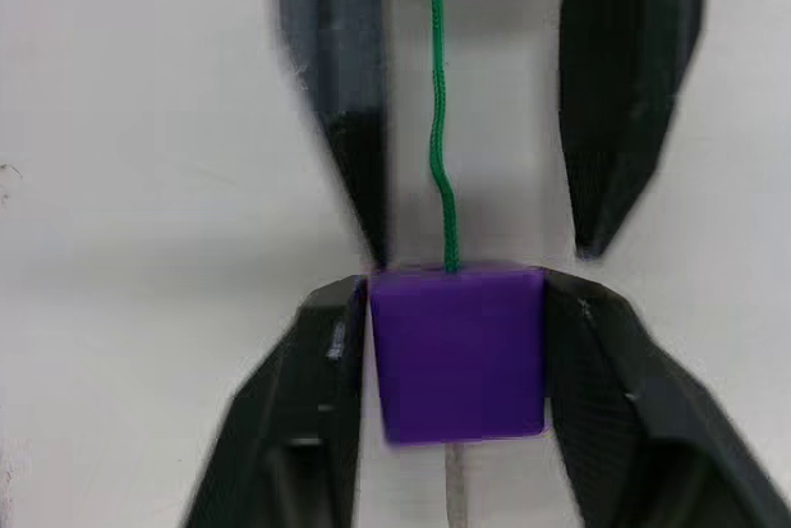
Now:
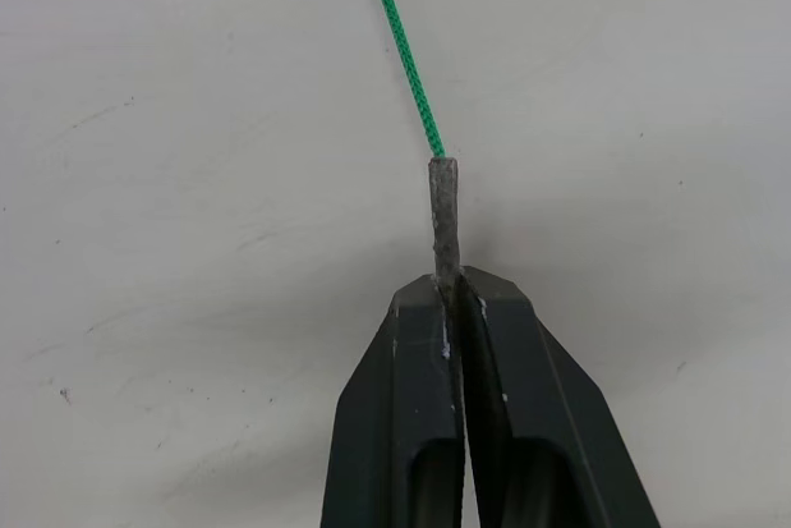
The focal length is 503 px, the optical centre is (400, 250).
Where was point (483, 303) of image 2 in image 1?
on the gripper
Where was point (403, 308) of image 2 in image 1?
on the gripper
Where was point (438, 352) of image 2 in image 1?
on the gripper
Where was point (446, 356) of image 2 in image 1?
on the gripper
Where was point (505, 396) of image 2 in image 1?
on the gripper
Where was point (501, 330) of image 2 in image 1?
on the gripper
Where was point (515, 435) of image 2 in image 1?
on the gripper
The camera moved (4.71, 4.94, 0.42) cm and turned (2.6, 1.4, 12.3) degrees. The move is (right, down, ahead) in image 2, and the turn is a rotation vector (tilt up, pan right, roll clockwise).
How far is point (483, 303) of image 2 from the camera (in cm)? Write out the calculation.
In image 1: it moves with the camera, so can't triangulate
Estimated depth: about 7.5 cm
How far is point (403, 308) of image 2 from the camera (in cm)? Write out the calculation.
In image 1: it moves with the camera, so can't triangulate
Estimated depth: about 7.6 cm
